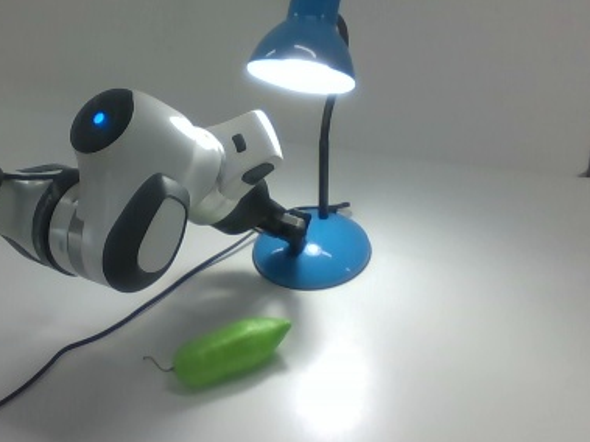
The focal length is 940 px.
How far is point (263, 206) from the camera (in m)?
0.973
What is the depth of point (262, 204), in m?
0.970
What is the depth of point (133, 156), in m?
0.822
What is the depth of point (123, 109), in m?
0.821
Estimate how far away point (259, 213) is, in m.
0.971
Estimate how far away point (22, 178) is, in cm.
88.5
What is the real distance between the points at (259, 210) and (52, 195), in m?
0.221
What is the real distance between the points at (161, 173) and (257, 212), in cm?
16.3
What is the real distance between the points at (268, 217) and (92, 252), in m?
0.230
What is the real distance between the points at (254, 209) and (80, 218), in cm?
20.5
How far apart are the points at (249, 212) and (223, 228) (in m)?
0.034
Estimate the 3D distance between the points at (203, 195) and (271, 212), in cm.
11.4
